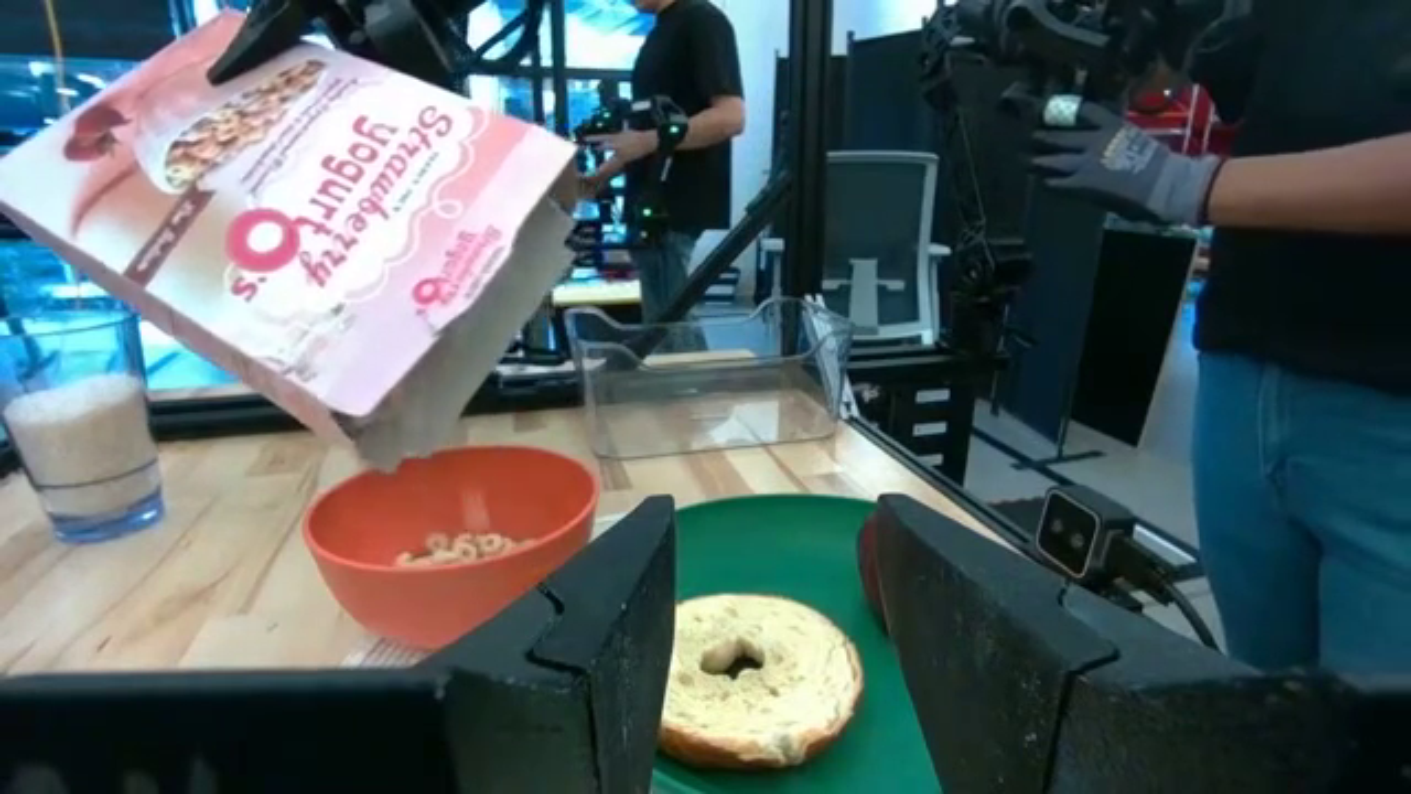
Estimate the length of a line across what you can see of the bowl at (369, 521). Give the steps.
Physical size ~ 14.8 cm
Edges: (333, 593), (586, 467)
Size in the image = sqrt((586 - 333)**2 + (593 - 467)**2) = 283 px
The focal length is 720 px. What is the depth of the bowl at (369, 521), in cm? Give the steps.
Distance = focal length * physical size / size in the image = 720 * 14.8 / 283 = 37.7 cm
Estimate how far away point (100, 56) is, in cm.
322.5
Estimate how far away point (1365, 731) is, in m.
0.04
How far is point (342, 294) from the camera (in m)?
0.37
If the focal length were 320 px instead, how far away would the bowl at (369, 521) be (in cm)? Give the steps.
Distance = focal length * physical size / size in the image = 320 * 14.8 / 283 = 16.7 cm
